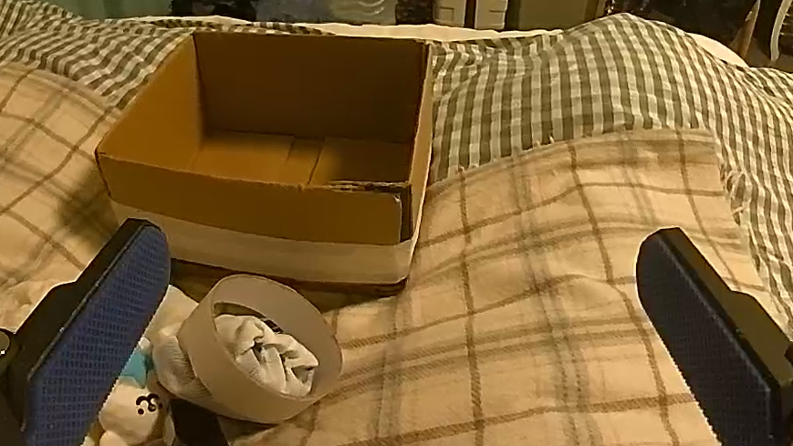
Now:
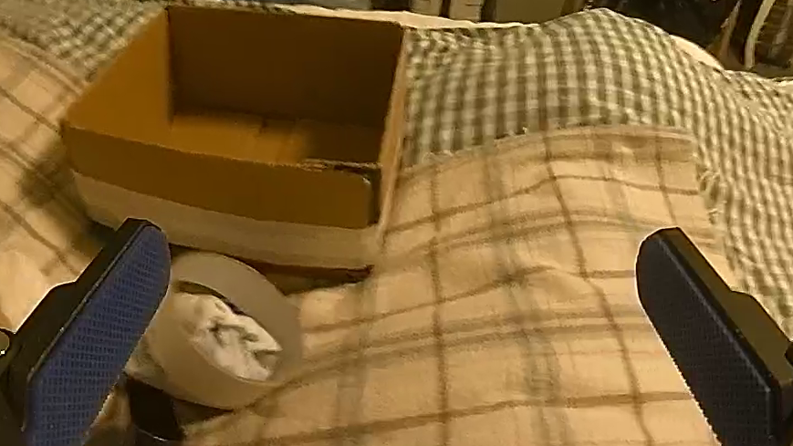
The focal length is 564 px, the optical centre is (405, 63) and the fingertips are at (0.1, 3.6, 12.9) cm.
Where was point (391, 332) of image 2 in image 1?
[424, 344]
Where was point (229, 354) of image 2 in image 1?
[270, 371]
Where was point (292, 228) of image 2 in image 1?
[325, 247]
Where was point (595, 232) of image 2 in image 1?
[621, 238]
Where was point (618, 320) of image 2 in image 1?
[644, 325]
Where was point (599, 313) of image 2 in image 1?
[626, 318]
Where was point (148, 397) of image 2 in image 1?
[192, 414]
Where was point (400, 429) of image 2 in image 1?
[434, 438]
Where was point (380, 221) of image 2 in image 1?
[411, 236]
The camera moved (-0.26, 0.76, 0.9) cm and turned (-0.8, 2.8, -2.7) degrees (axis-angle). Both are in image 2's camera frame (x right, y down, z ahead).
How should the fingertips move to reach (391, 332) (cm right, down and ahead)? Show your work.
Match in image 1: (424, 344)
Lens distortion: too large to triangulate
Depth: about 28.3 cm
Right of the camera: about -0.8 cm
Down from the camera: about 14.7 cm
Offset = (right, down, depth) - fingertips = (-0.8, 14.7, 28.3) - (0.1, 3.6, 12.9) = (-0.9, 11.1, 15.4) cm
If I closed now, would that point be between the fingertips? no
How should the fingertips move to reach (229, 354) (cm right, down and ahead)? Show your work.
Match in image 1: (270, 371)
Lens distortion: too large to triangulate
Depth: about 24.2 cm
Right of the camera: about -8.7 cm
Down from the camera: about 14.4 cm
Offset = (right, down, depth) - fingertips = (-8.7, 14.4, 24.2) - (0.1, 3.6, 12.9) = (-8.8, 10.8, 11.3) cm
If I closed now, would that point be between the fingertips? no
